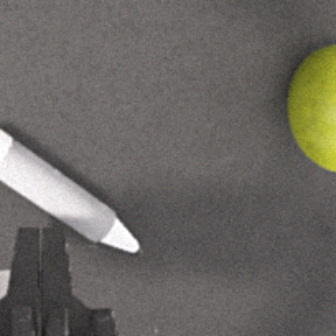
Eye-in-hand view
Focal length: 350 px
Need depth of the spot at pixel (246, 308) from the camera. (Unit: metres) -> Estimated at 0.263 m.
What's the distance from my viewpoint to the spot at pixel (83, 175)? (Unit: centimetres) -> Maybe 16.2 cm.
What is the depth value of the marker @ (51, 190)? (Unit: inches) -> I'd estimate 5.6 in.
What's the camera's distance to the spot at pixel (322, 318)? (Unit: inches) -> Estimated at 12.7 in.
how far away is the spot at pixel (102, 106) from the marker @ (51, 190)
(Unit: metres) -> I'd say 0.043 m.
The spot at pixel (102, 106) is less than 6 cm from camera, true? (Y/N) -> N
